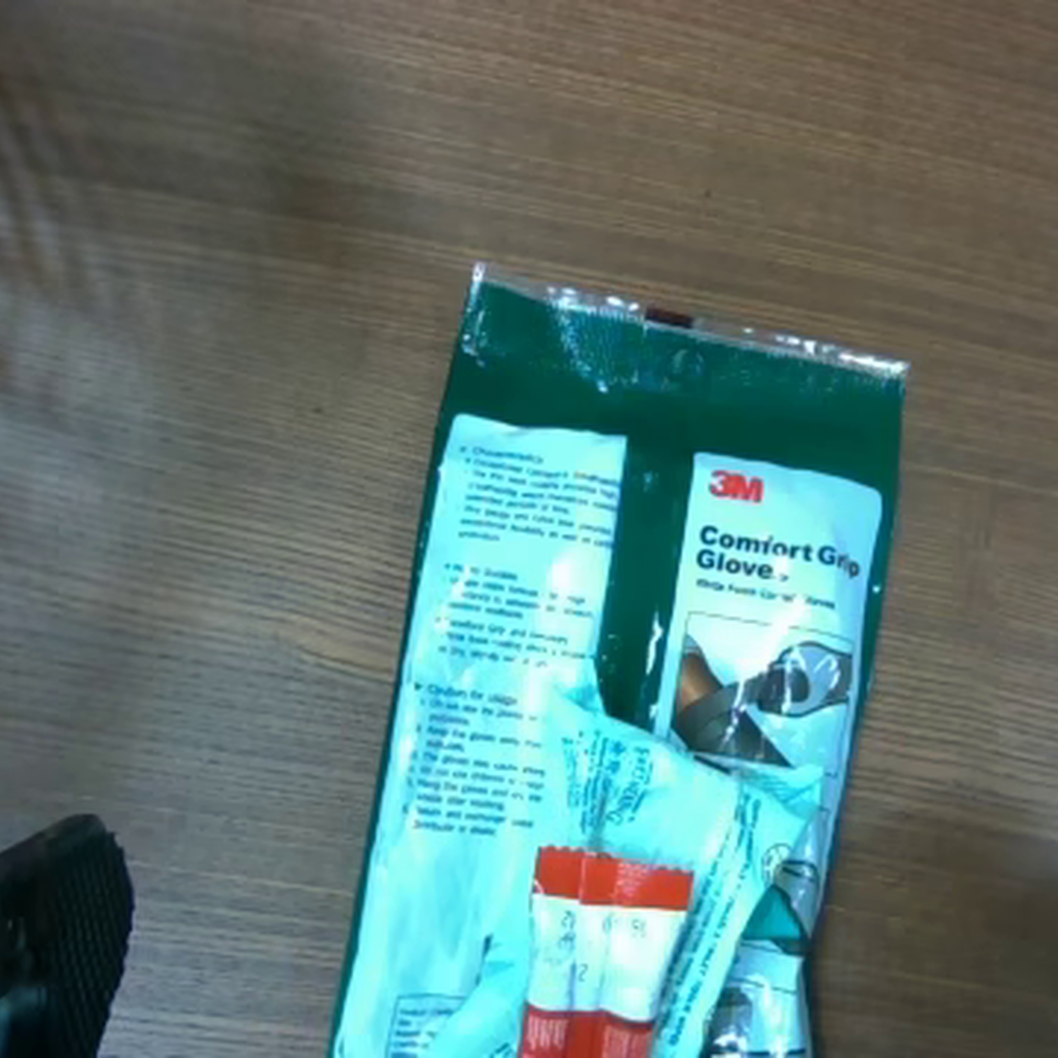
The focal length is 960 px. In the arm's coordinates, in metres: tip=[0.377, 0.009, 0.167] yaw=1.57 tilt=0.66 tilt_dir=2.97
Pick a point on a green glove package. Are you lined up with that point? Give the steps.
Green glove package: at (653, 553)
Spot straight below the gripper: (551, 780)
Error right in the image: about 0.029 m
Error up in the image: about 0.060 m
Image right, in the arm's axes = (cos(yaw), sin(yaw)) = (cos(1.57), sin(1.57)) = (0.001, 1.000)
Image up, in the arm's axes = (-sin(yaw), cos(yaw)) = (-1.000, 0.001)
Move = error right * image right + error up * image up = 0.029 * (0.001, 1.000) + 0.060 * (-1.000, 0.001) = (-0.060, 0.029) m
Goal = tip + move = (0.377, 0.009) + (-0.060, 0.029) = (0.317, 0.038) m
Length of the move = sqrt((-0.060)^2 + 0.029^2) = 0.067 m
Lined up (within 0.02 m)? 0.067 >= 0.02, so no
